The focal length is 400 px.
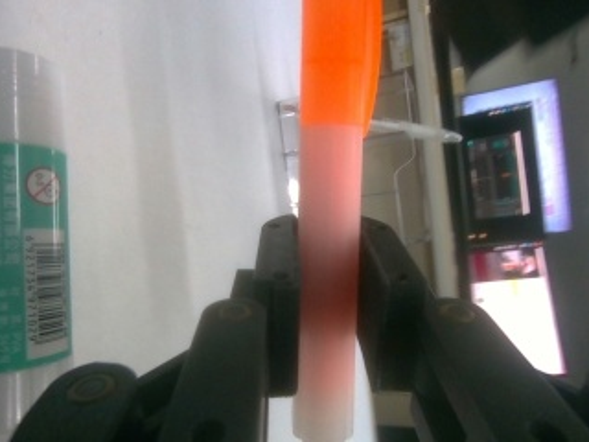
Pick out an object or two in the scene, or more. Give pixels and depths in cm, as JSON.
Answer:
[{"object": "glue stick", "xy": [10, 240], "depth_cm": 9.9}, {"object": "orange highlighter", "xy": [334, 212], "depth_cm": 8.4}, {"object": "dark screen", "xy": [510, 174], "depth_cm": 164.3}]

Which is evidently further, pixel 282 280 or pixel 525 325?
pixel 525 325

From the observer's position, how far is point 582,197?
246.9 cm

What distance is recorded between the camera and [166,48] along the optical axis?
19.9cm

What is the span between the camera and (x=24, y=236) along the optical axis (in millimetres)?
101

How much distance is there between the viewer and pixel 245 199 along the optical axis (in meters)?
0.261

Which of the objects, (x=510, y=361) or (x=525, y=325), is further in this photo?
(x=525, y=325)

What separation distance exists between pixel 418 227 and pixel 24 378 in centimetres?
166.2

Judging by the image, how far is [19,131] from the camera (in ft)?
0.336

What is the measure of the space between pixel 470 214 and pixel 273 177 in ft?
5.134

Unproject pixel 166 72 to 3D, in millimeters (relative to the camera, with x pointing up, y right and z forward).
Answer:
(74, -64, 198)

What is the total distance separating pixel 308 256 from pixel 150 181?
0.118 metres

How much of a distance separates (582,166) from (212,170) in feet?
9.552

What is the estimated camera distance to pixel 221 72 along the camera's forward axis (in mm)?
248

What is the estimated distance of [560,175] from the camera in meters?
2.525

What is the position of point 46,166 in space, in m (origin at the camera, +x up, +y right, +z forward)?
(0.015, -0.067, 0.106)

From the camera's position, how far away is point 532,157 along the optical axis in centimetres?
162.3

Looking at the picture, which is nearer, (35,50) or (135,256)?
(35,50)
